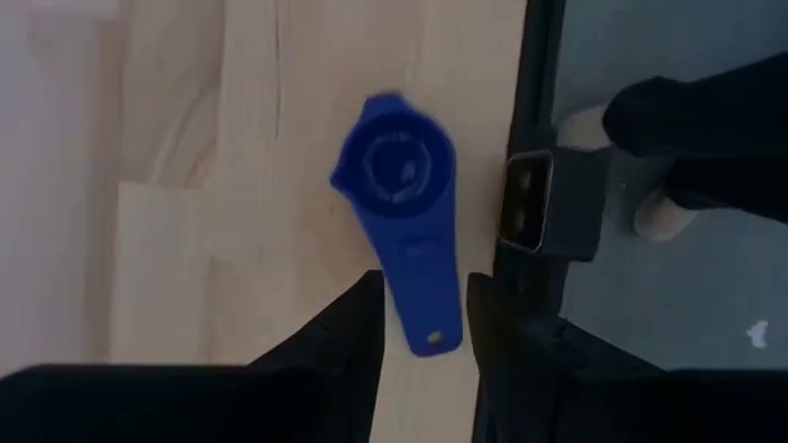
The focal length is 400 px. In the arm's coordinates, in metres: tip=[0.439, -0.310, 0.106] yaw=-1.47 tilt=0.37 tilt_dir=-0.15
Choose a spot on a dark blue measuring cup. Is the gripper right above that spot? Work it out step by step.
Dark blue measuring cup: at (400, 185)
Going straight down, the gripper lands at: (401, 267)
Offset right in the picture ≈ 0.000 m
Offset up in the picture ≈ 0.040 m
Picture right, in the arm's axes = (cos(yaw), sin(yaw)) = (cos(-1.47), sin(-1.47)) = (0.101, -0.995)
Picture up, in the arm's axes = (-sin(yaw), cos(yaw)) = (0.995, 0.101)
Move = offset right × picture right + offset up × picture up = 0.000 × (0.101, -0.995) + 0.040 × (0.995, 0.101) = (0.040, 0.004) m
Target = tip + move = (0.439, -0.310) + (0.040, 0.004) = (0.479, -0.306) m
Length of the move = √(0.040² + 0.004²) = 0.040 m
Lined up (within 0.02 m)? 0.040 ≥ 0.02, so no
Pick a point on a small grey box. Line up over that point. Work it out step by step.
Small grey box: at (541, 202)
Going straight down, the gripper lands at: (401, 267)
Offset right in the picture ≈ 0.055 m
Offset up in the picture ≈ 0.030 m
Picture right, in the arm's axes = (cos(yaw), sin(yaw)) = (cos(-1.47), sin(-1.47)) = (0.101, -0.995)
Picture up, in the arm's axes = (-sin(yaw), cos(yaw)) = (0.995, 0.101)
Move = offset right × picture right + offset up × picture up = 0.055 × (0.101, -0.995) + 0.030 × (0.995, 0.101) = (0.035, -0.052) m
Target = tip + move = (0.439, -0.310) + (0.035, -0.052) = (0.474, -0.362) m
Length of the move = √(0.035² + (-0.052)²) = 0.063 m
Lined up to begin with (within 0.02 m)? 0.063 ≥ 0.02, so no
